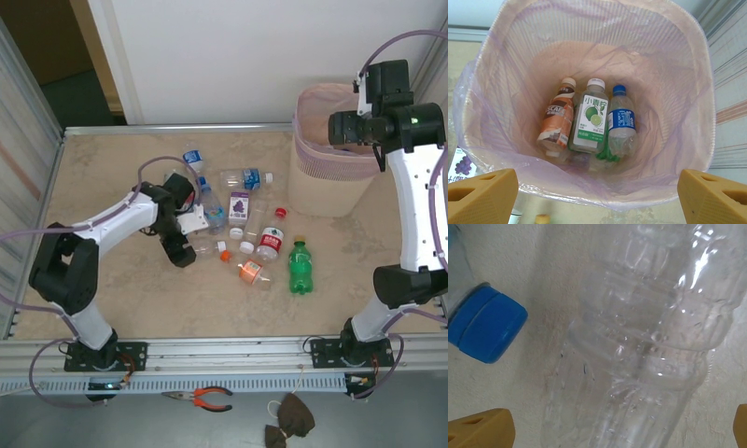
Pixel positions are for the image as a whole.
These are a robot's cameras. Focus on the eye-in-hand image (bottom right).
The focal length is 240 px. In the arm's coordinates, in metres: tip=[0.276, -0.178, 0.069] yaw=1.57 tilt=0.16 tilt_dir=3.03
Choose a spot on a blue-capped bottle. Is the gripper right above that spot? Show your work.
Blue-capped bottle: pixel (481, 323)
Going straight down, the gripper lands at: (619, 359)
Error right in the image ≈ -0.055 m
Error up in the image ≈ 0.034 m
Image right, in the arm's axes = (cos(yaw), sin(yaw)) = (cos(1.57), sin(1.57)) = (0.001, 1.000)
Image up, in the arm's axes = (-sin(yaw), cos(yaw)) = (-1.000, 0.001)
Move = error right * image right + error up * image up = -0.055 * (0.001, 1.000) + 0.034 * (-1.000, 0.001) = (-0.034, -0.055) m
New position = tip + move = (0.276, -0.178) + (-0.034, -0.055) = (0.242, -0.233) m
Distance to move = sqrt((-0.034)^2 + (-0.055)^2) = 0.065 m
Lined up (within 0.02 m)? 0.065 >= 0.02, so no
